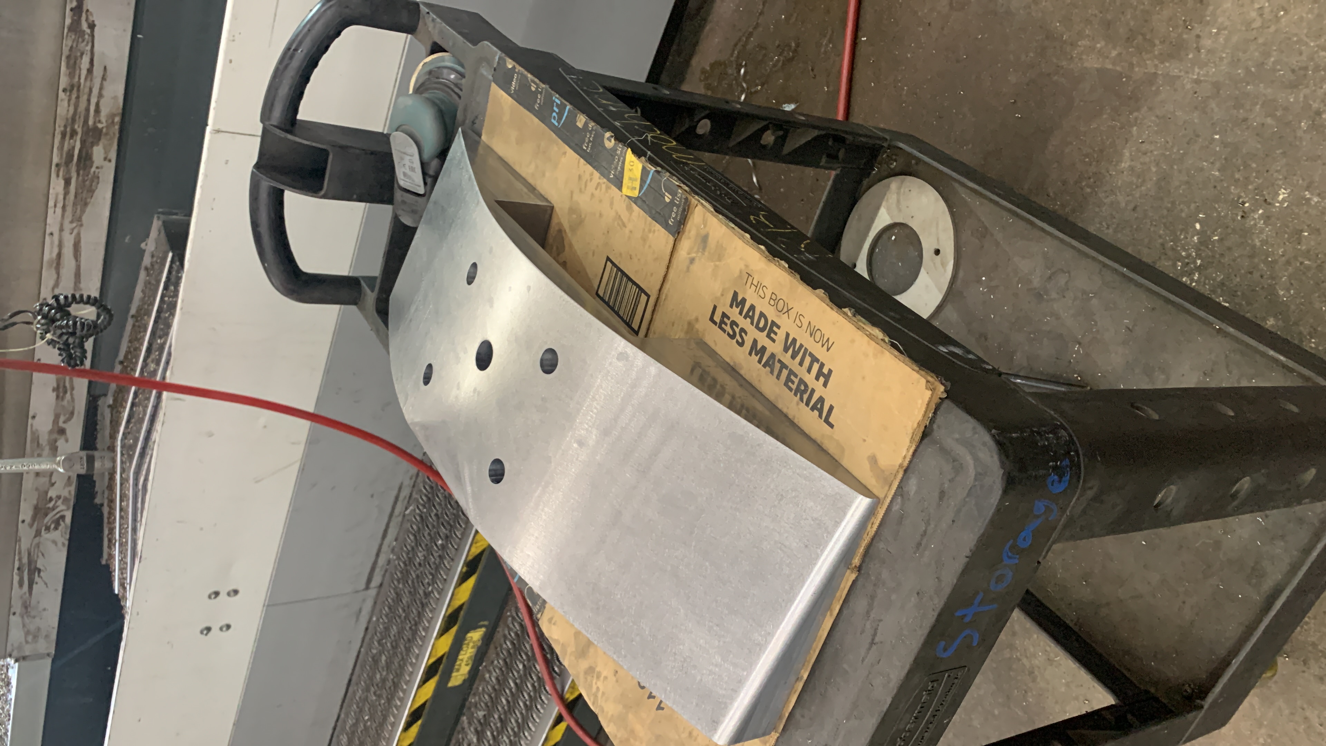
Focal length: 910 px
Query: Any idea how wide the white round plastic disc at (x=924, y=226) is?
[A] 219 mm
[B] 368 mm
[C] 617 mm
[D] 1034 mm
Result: [A]
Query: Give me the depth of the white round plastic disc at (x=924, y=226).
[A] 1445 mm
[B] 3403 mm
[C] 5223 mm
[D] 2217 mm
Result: [A]
